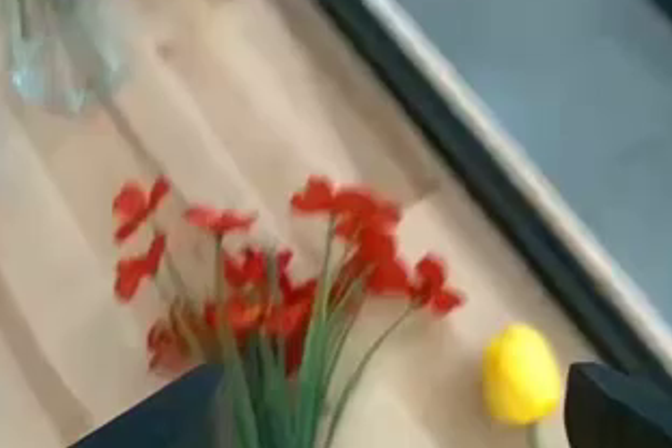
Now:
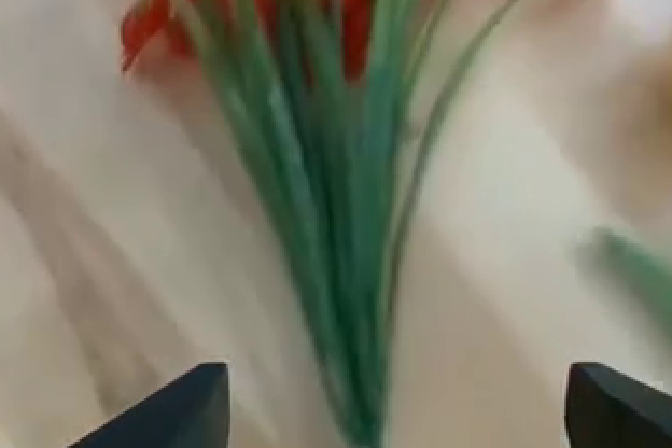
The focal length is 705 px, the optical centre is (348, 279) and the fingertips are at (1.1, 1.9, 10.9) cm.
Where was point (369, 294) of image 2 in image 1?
out of view
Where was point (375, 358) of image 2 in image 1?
out of view
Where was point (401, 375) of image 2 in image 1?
out of view
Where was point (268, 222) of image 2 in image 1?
out of view
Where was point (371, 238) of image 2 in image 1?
out of view
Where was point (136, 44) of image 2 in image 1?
[158, 349]
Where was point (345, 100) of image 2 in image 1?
[285, 387]
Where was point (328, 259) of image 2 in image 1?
out of view
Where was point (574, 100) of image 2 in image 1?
[426, 390]
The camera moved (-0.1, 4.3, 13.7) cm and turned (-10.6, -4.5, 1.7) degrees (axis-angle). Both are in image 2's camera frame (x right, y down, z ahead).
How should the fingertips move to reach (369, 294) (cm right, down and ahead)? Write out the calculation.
Match in image 1: out of view, so can't triangulate
Depth by eye ≈ 18.7 cm
Right of the camera = (x - centre x) × depth / focal length = (369 - 348) × 18.7 / 705 = 0.6 cm
Down from the camera = (y - centre y) × depth / focal length = (294 - 279) × 18.7 / 705 = 0.4 cm
From the fingertips = (right, down, depth) - fingertips = (0.6, 0.4, 18.7) - (1.1, 1.9, 10.9) = (-0.5, -1.5, 7.8) cm
Between the fingers? no
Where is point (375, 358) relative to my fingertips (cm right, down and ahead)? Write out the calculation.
Match in image 1: out of view, so can't triangulate
Depth by eye ≈ 18.8 cm
Right of the camera = (x - centre x) × depth / focal length = (375 - 348) × 18.8 / 705 = 0.7 cm
Down from the camera = (y - centre y) × depth / focal length = (358 - 279) × 18.8 / 705 = 2.1 cm
From the fingertips = (right, down, depth) - fingertips = (0.7, 2.1, 18.8) - (1.1, 1.9, 10.9) = (-0.4, 0.2, 7.9) cm
Between the fingers? no
